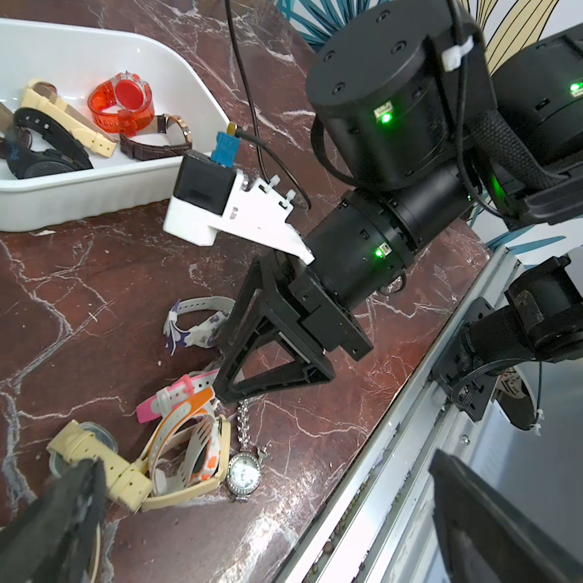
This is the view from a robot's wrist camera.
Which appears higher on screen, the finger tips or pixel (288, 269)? pixel (288, 269)
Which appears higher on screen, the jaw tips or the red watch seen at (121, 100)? the red watch seen at (121, 100)
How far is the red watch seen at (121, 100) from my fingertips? 0.377 m
